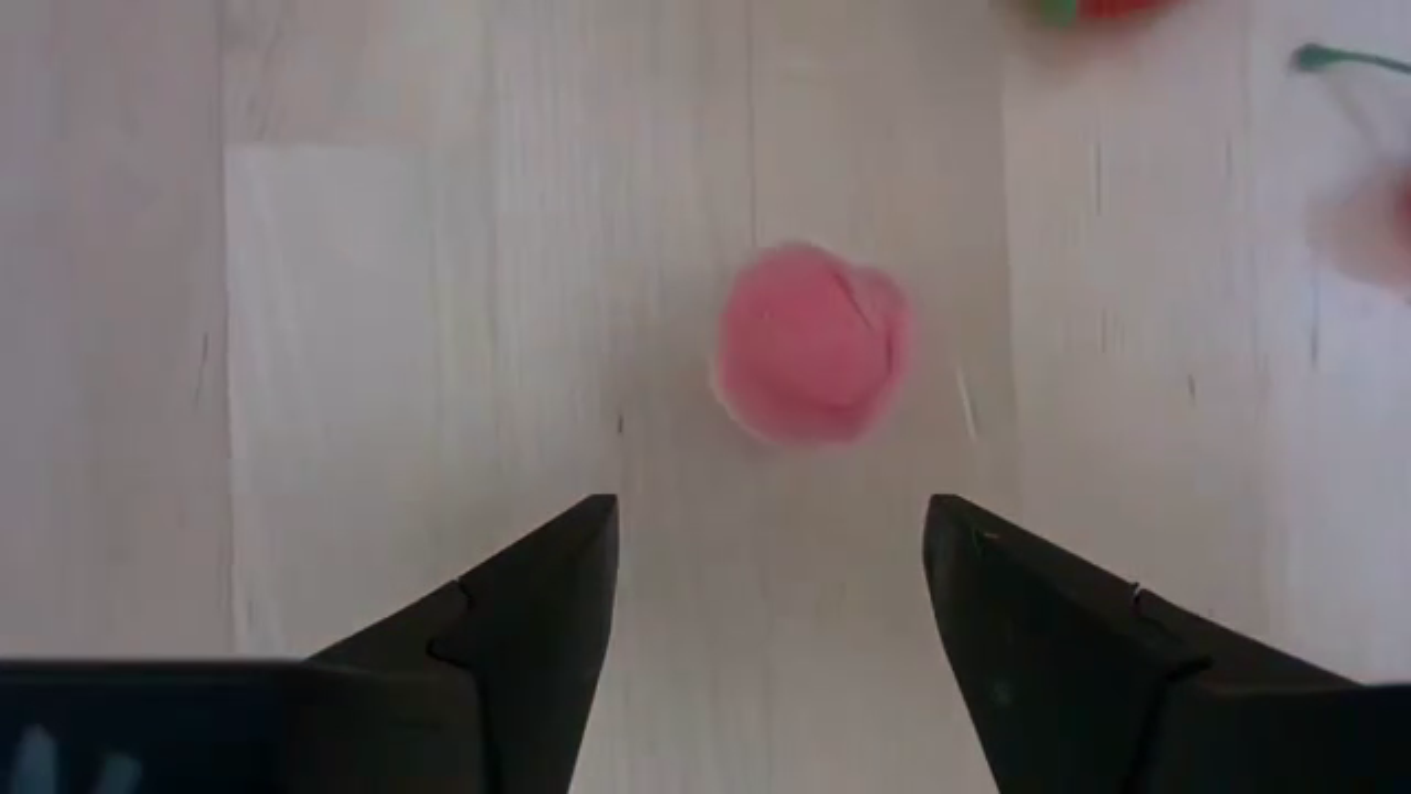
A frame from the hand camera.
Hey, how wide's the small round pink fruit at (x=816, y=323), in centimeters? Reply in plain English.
Edge to edge, the small round pink fruit at (x=816, y=323) spans 2.9 cm.
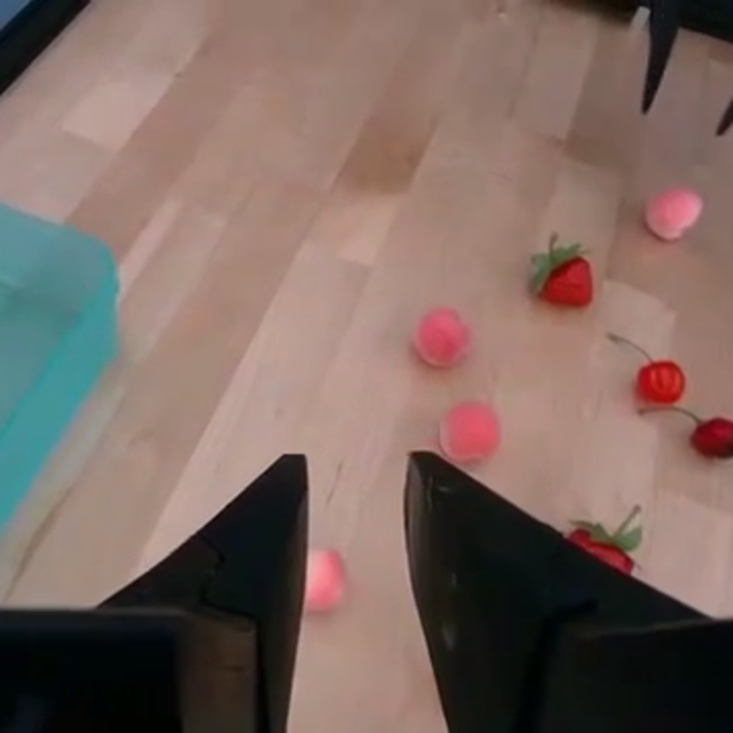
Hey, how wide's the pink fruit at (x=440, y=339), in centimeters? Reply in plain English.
Edge to edge, the pink fruit at (x=440, y=339) spans 2.9 cm.
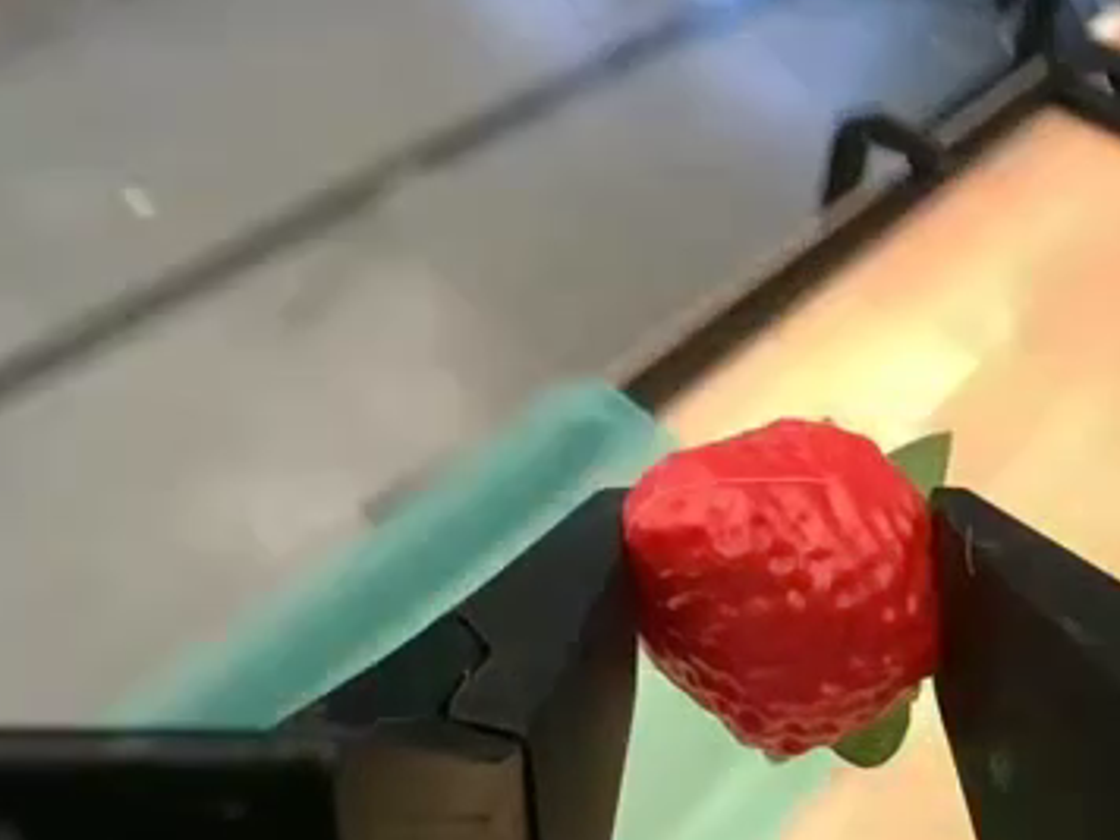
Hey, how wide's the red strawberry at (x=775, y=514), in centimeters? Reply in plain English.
Edge to edge, the red strawberry at (x=775, y=514) spans 2.7 cm.
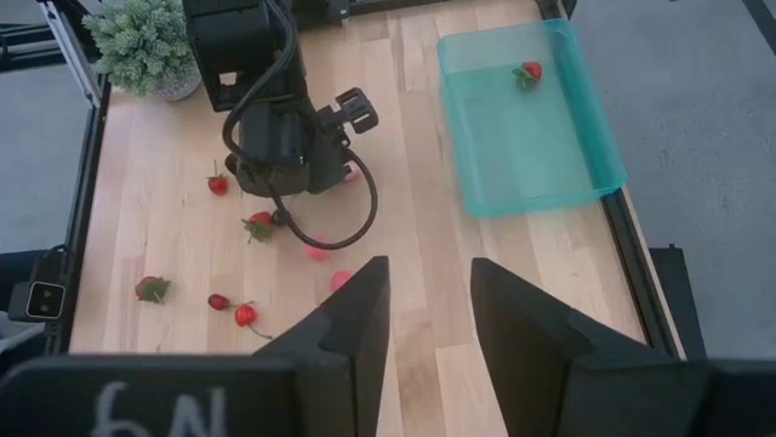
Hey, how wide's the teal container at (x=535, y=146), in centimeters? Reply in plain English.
Edge to edge, the teal container at (x=535, y=146) spans 19.3 cm.
